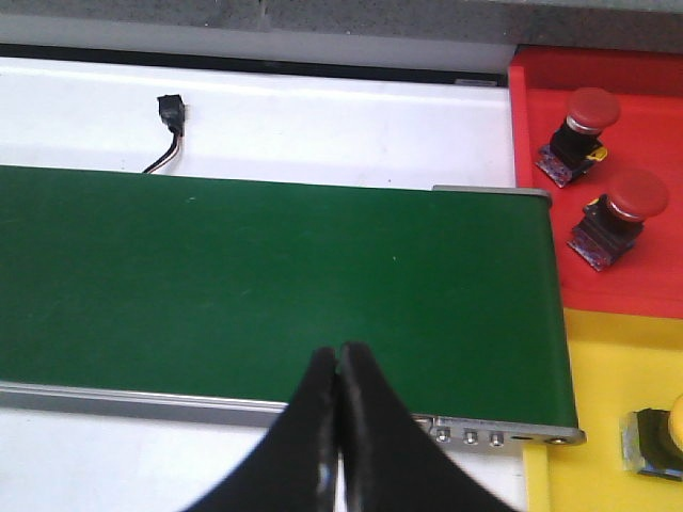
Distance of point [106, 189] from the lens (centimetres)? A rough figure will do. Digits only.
36

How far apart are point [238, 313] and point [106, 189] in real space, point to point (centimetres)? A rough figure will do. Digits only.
13

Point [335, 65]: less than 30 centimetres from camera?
No

